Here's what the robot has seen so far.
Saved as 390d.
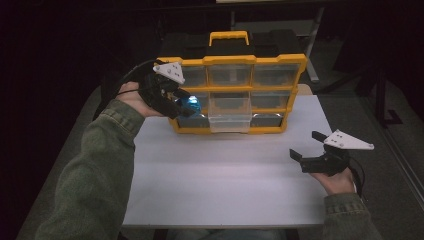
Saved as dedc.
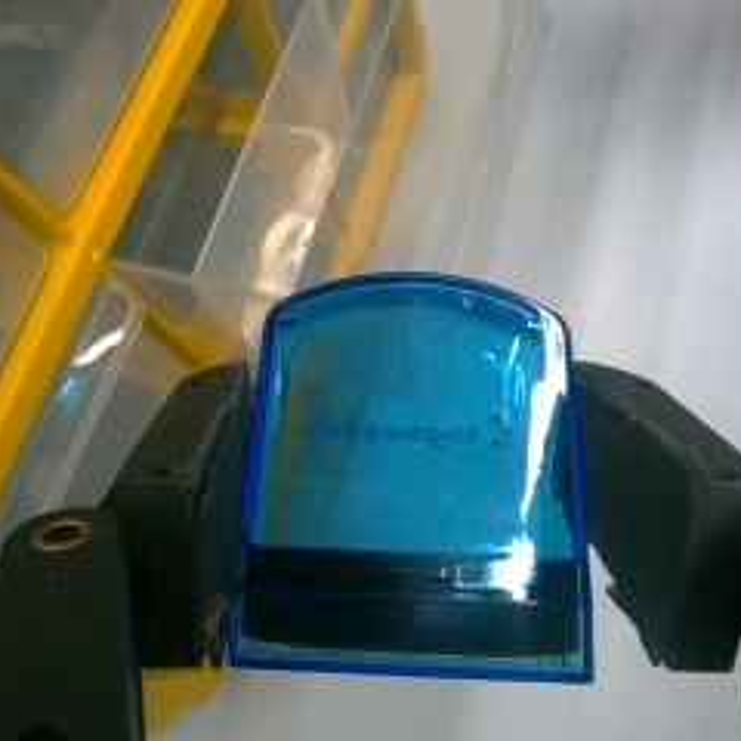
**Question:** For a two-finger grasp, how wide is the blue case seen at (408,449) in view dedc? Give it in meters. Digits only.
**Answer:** 0.043

